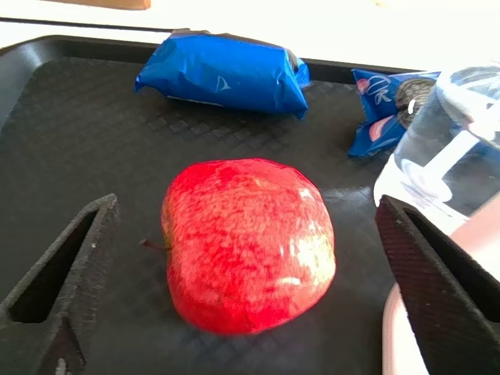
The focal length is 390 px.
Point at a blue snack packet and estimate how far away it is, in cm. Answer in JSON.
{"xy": [222, 75], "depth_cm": 26.7}
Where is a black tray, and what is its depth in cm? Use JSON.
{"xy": [11, 150], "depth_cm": 27.6}
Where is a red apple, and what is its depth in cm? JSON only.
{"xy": [248, 243], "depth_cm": 15.5}
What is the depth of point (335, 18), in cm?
39.2
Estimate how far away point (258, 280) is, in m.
0.153
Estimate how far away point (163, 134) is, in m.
0.289
